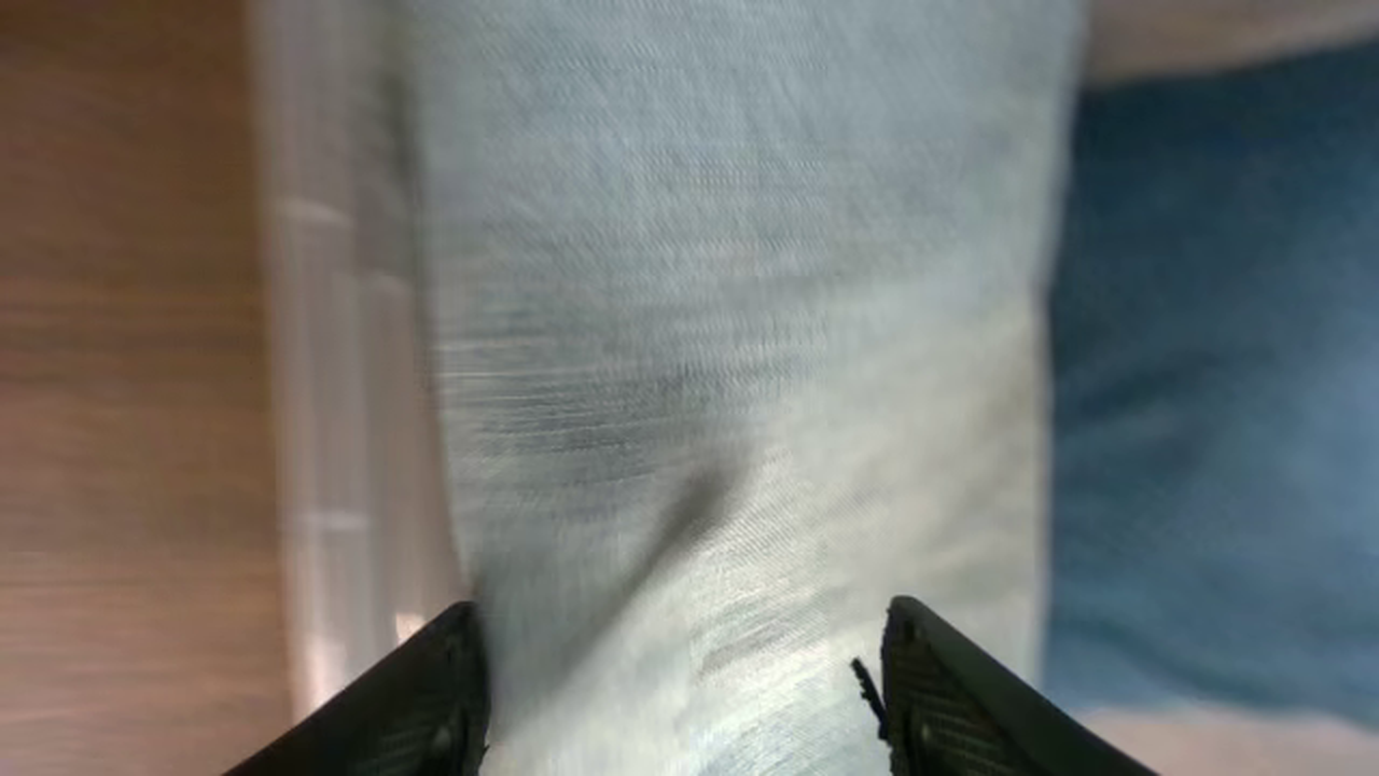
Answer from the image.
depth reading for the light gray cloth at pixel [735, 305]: 0.282 metres
